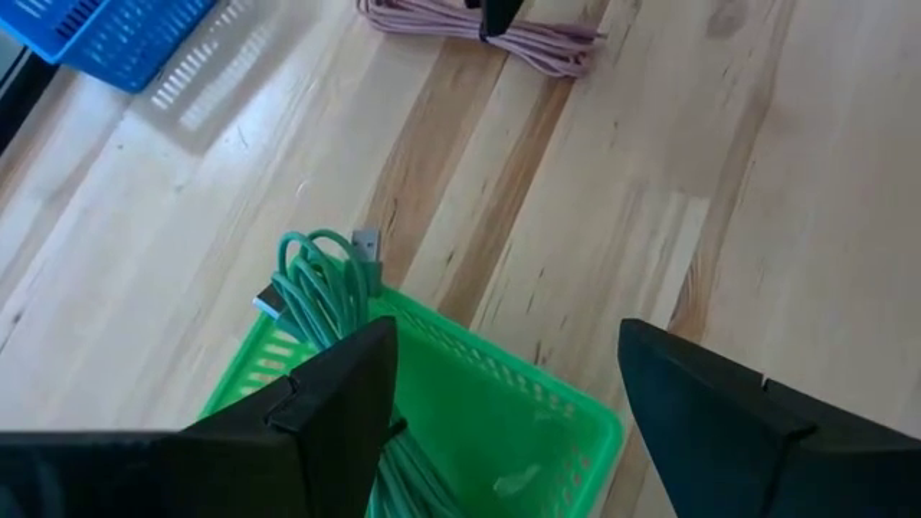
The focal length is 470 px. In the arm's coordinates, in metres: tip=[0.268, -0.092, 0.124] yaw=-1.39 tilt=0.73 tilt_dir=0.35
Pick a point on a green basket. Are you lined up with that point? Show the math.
Green basket: at (520, 430)
Where the gripper would land if it went straight down: (519, 380)
Offset right in the image: about -0.003 m
Offset up in the image: about -0.017 m
Image right, in the arm's axes = (cos(yaw), sin(yaw)) = (cos(-1.39), sin(-1.39)) = (0.180, -0.984)
Image up, in the arm's axes = (-sin(yaw), cos(yaw)) = (0.984, 0.180)
Move = offset right * image right + offset up * image up = -0.003 * (0.180, -0.984) + (-0.017) * (0.984, 0.180) = (-0.017, 0.000) m
Target = tip + move = (0.268, -0.092) + (-0.017, 0.000) = (0.251, -0.092) m
Distance to move = sqrt((-0.017)^2 + 0.000^2) = 0.017 m
Lined up (within 0.02 m)? 0.017 < 0.02, so yes
